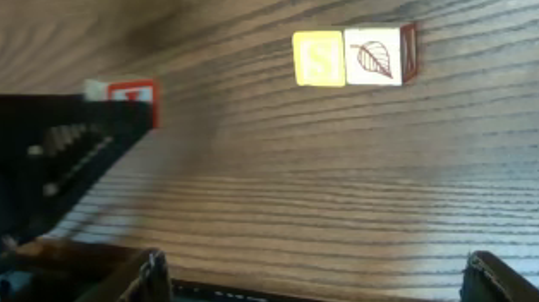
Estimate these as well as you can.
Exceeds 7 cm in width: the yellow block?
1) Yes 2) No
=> 2)
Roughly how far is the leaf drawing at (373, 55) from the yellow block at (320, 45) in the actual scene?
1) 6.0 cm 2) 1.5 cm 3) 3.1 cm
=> 3)
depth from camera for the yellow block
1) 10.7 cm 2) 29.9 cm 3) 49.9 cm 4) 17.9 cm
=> 2)
